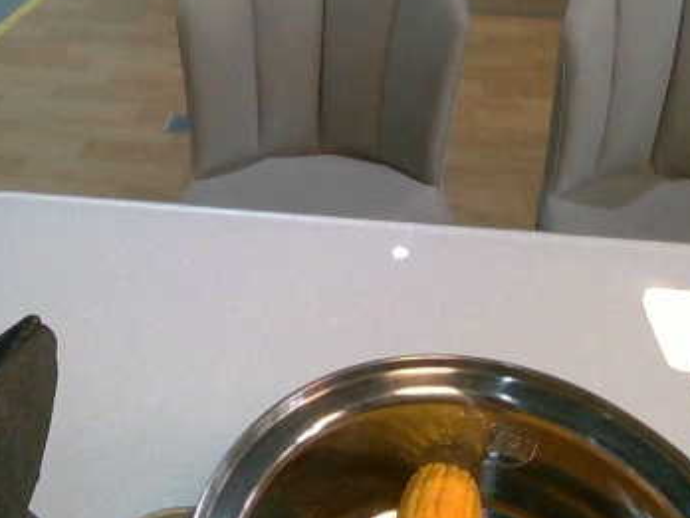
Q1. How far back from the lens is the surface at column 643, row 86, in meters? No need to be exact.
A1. The surface at column 643, row 86 sits 1.35 m from the camera.

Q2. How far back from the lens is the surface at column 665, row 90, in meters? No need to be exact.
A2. The surface at column 665, row 90 sits 1.37 m from the camera.

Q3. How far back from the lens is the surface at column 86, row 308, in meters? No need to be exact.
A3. The surface at column 86, row 308 sits 0.66 m from the camera.

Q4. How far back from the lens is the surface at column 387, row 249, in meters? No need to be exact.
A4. The surface at column 387, row 249 sits 0.75 m from the camera.

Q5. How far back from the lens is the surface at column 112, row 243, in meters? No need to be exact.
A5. The surface at column 112, row 243 sits 0.74 m from the camera.

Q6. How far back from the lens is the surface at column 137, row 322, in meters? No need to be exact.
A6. The surface at column 137, row 322 sits 0.65 m from the camera.

